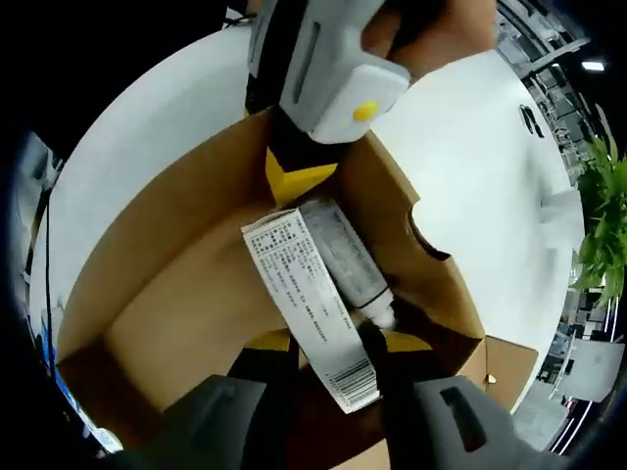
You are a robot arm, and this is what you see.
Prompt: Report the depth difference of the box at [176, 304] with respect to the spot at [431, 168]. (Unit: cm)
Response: -6.7 centimetres

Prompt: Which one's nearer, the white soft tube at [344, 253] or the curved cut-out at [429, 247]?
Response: the curved cut-out

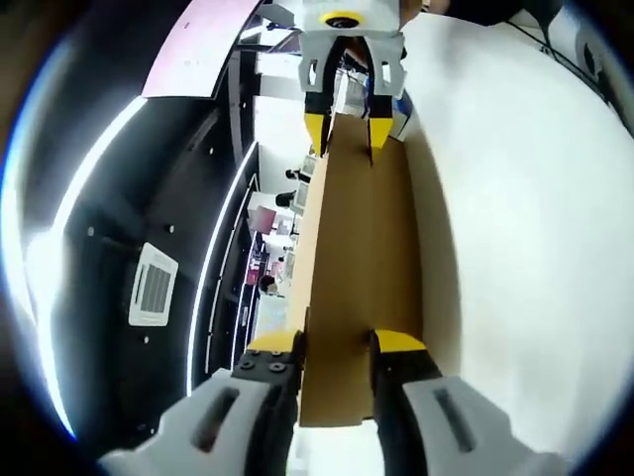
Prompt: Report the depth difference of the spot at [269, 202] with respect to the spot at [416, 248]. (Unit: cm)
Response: 503.3 centimetres

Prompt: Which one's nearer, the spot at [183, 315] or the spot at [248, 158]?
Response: the spot at [183, 315]

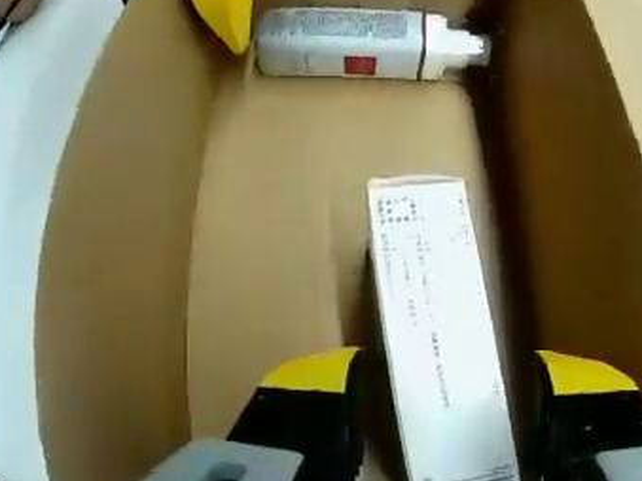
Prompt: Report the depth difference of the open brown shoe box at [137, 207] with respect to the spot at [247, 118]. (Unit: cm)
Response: -6.0 centimetres

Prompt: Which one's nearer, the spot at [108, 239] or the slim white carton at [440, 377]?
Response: the slim white carton at [440, 377]

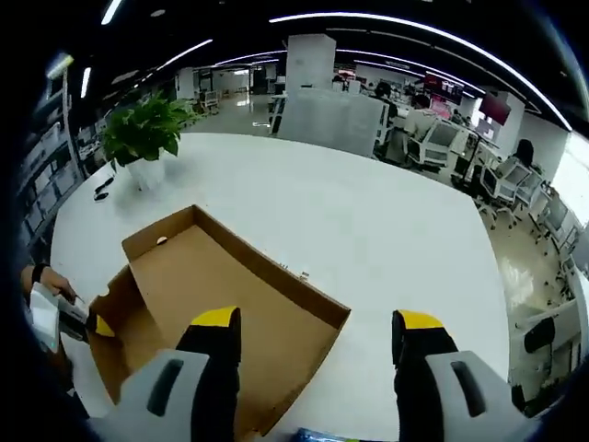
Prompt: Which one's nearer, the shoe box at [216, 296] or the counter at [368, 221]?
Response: the shoe box

